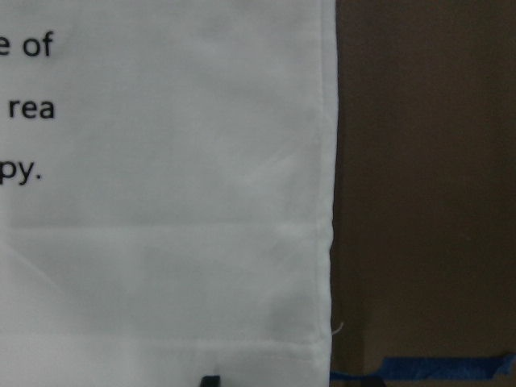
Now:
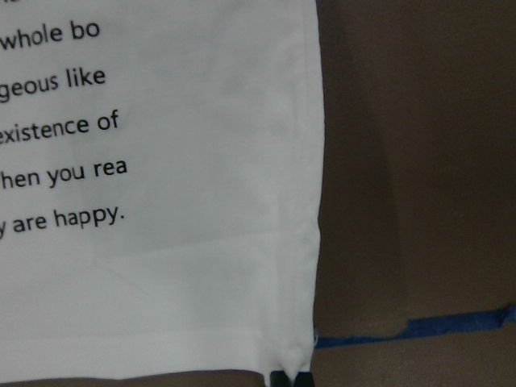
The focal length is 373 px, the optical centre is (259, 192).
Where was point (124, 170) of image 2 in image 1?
[50, 115]
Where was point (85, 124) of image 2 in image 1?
[6, 44]
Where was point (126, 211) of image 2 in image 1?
[45, 170]
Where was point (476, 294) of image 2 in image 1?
[469, 336]
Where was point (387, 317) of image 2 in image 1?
[360, 351]
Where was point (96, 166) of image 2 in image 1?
[12, 103]
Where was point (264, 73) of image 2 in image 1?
[257, 19]
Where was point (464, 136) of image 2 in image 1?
[488, 144]
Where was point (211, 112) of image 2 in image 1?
[180, 58]
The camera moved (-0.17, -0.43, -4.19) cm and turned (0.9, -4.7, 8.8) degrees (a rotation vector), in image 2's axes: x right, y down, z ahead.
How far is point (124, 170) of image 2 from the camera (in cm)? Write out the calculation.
In image 1: (50, 115)
Lens distortion: small
With the camera's turn undone = (50, 115) rotated by (-0.9, 4.7, -8.8) degrees = (81, 153)
Disparity in x = 81 − 124 = -43 px
Pixels from centre = 81 − 259 = -178 px
Depth = (focal length × move right − pixels from centre × move ahead) ÷ disparity = (373 × (-0.17) − (-178) × (-4.19)) ÷ (-43) = (-63.41 − 745.82) ÷ (-43) = -809.23 ÷ (-43) = 18.8 cm
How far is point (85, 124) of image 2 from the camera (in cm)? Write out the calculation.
In image 1: (6, 44)
Lens distortion: small
With the camera's turn undone = (6, 44) rotated by (-0.9, 4.7, -8.8) degrees = (32, 94)
Disparity in x = 32 − 85 = -53 px
Pixels from centre = 32 − 259 = -227 px
Depth = (focal length × move right − pixels from centre × move ahead) ÷ disparity = (373 × (-0.17) − (-227) × (-4.19)) ÷ (-53) = (-63.41 − 951.13) ÷ (-53) = -1014.54 ÷ (-53) = 19.1 cm
